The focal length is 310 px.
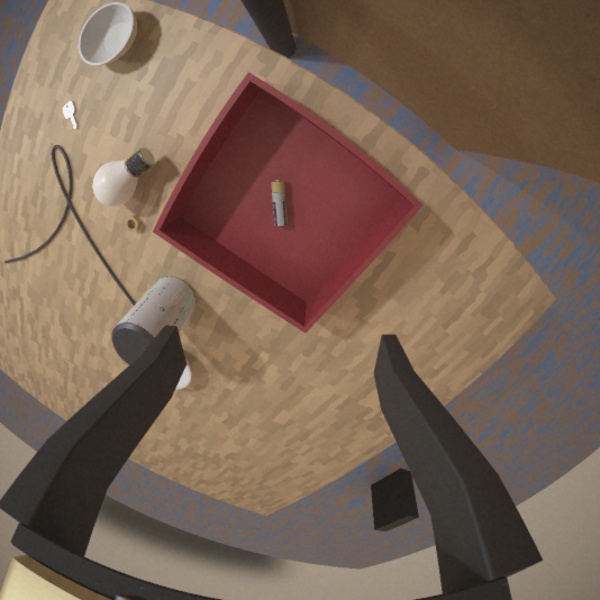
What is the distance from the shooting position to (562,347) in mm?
1429

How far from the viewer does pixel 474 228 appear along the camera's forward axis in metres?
0.336

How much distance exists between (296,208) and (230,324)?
0.187 meters

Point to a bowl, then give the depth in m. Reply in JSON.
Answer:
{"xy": [107, 34], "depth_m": 0.227}

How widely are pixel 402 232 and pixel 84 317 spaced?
0.513m

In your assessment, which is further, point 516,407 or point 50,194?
point 516,407

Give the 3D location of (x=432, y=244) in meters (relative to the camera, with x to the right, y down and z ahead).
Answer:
(0.162, -0.068, 0.351)

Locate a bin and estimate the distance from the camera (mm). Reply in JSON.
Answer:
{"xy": [317, 201], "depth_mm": 334}

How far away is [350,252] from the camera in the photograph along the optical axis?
361 mm

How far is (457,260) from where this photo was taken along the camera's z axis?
0.359 m

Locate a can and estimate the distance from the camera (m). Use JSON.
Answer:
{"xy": [153, 316], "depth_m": 0.314}

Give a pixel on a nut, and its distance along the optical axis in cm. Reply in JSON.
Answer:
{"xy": [129, 224], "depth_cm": 35.4}

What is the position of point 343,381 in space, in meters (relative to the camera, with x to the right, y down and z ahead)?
(0.067, 0.127, 0.468)

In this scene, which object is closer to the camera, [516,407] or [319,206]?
[319,206]

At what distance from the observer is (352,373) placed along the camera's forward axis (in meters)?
0.459

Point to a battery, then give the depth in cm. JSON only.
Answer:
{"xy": [279, 202], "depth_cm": 32.3}

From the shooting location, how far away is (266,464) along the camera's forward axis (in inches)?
24.00

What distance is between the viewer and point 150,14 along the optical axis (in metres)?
0.222

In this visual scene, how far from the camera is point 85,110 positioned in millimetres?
281

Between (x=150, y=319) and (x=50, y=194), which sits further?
(x=50, y=194)

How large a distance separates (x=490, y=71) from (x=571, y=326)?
1725 millimetres

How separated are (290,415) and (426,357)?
0.250 m

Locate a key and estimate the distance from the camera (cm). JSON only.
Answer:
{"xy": [70, 112], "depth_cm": 27.7}
